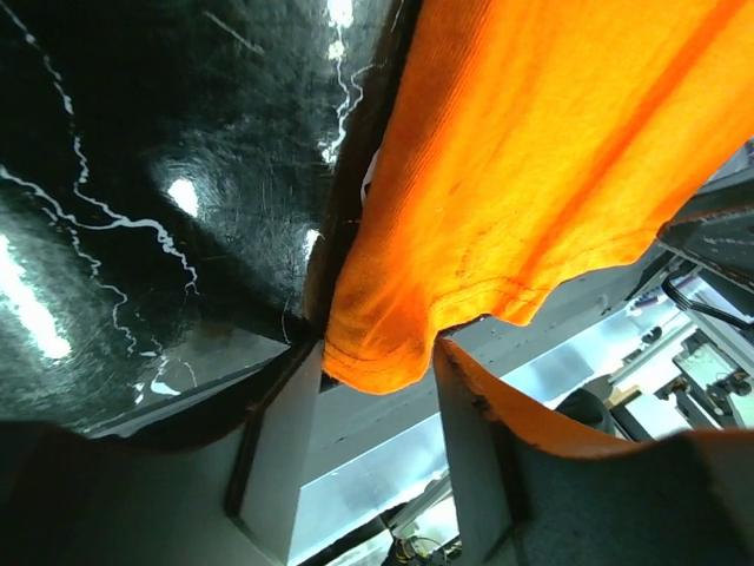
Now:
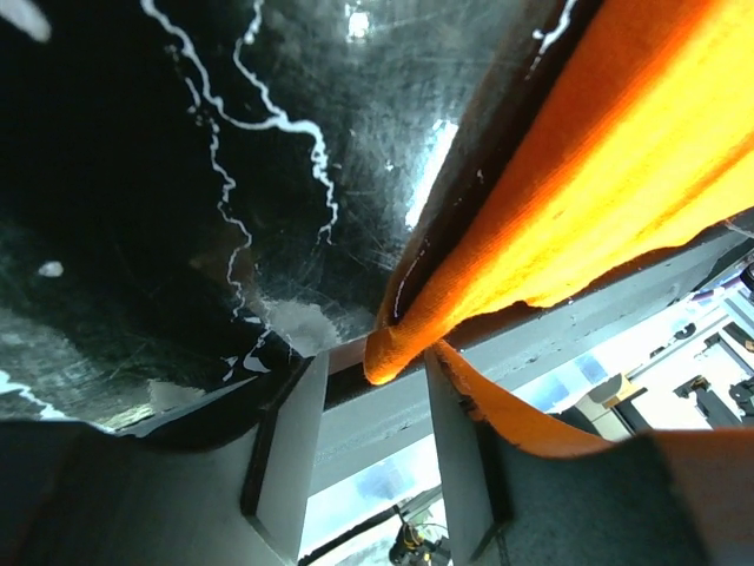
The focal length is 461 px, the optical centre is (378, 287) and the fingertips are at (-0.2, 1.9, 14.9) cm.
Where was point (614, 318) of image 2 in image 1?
[544, 330]
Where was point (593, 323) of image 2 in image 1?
[521, 336]
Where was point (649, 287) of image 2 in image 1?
[572, 300]
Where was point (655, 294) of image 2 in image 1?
[582, 305]
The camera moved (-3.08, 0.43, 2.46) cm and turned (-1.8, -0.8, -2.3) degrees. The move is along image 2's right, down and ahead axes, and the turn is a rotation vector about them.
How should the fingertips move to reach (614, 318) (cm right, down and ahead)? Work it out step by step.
In image 1: (544, 330)
Lens distortion: small
With the camera's turn undone = (544, 330) rotated by (1.8, 0.8, 2.3) degrees = (549, 322)
Shift in x = 549 − 614 = -65 px
Pixels from centre = 549 − 378 = 171 px
Depth = (focal length × move right − pixels from centre × move ahead) ÷ shift = (461 × (-3.08) − 171 × 2.46) ÷ (-65) = (-1419.88 − 420.66) ÷ (-65) = -1840.54 ÷ (-65) = 28.3 cm
Right of the camera = (x − centre x) × depth ÷ focal length = (614 − 378) × 28.3 ÷ 461 = 14.5 cm
Down from the camera = (y − centre y) × depth ÷ focal length = (318 − 287) × 28.3 ÷ 461 = 1.9 cm
Offset = (right, down, depth) − fingertips = (14.5, 1.9, 28.3) − (-0.2, 1.9, 14.9) = (14.7, 0.0, 13.4) cm
Is that point where the fingertips would close? no
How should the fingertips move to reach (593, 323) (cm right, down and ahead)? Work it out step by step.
In image 1: (521, 336)
Lens distortion: small
With the camera's turn undone = (521, 336) rotated by (1.8, 0.8, 2.3) degrees = (526, 327)
Shift in x = 526 − 593 = -67 px
Pixels from centre = 526 − 378 = 148 px
Depth = (focal length × move right − pixels from centre × move ahead) ÷ shift = (461 × (-3.08) − 148 × 2.46) ÷ (-67) = (-1419.88 − 364.08) ÷ (-67) = -1783.96 ÷ (-67) = 26.6 cm
Right of the camera = (x − centre x) × depth ÷ focal length = (593 − 378) × 26.6 ÷ 461 = 12.4 cm
Down from the camera = (y − centre y) × depth ÷ focal length = (323 − 287) × 26.6 ÷ 461 = 2.1 cm
Offset = (right, down, depth) − fingertips = (12.4, 2.1, 26.6) − (-0.2, 1.9, 14.9) = (12.6, 0.2, 11.7) cm
Is that point where the fingertips would close? no
